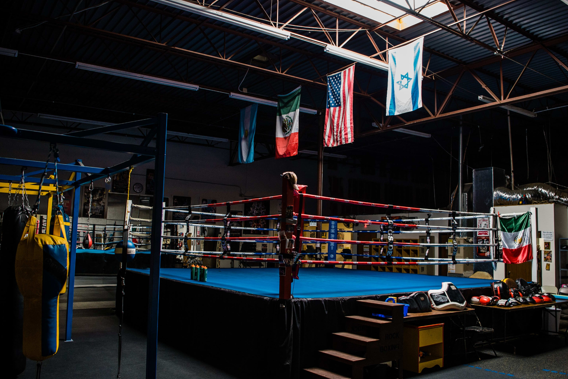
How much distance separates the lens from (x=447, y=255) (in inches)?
496

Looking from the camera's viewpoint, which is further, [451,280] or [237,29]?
[237,29]

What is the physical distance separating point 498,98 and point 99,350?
32.8 feet

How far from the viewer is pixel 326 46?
7233 millimetres

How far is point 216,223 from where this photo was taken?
594 inches

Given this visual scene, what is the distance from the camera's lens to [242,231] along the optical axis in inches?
578

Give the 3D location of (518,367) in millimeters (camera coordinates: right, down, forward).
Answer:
(2520, 1907, 4462)

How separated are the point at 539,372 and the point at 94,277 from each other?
11457mm

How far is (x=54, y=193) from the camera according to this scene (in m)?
5.55

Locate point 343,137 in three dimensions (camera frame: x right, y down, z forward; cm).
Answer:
(113, -99, 811)

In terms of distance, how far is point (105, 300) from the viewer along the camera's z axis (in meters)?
9.21

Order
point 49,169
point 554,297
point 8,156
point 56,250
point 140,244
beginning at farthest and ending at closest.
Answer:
1. point 8,156
2. point 140,244
3. point 554,297
4. point 49,169
5. point 56,250

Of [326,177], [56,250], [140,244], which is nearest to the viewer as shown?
[56,250]

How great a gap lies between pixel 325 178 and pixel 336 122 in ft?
32.9

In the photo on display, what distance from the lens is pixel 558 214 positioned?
918cm

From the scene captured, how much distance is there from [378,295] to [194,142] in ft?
40.1

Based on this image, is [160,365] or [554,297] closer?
[160,365]

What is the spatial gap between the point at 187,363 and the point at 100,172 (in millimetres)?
2129

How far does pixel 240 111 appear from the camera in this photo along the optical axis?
9.94m

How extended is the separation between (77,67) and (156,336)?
6441 mm

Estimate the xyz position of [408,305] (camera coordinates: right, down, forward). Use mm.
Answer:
(1265, 1183, 4293)

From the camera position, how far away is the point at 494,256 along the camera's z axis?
6.37 m

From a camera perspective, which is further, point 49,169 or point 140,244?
point 140,244
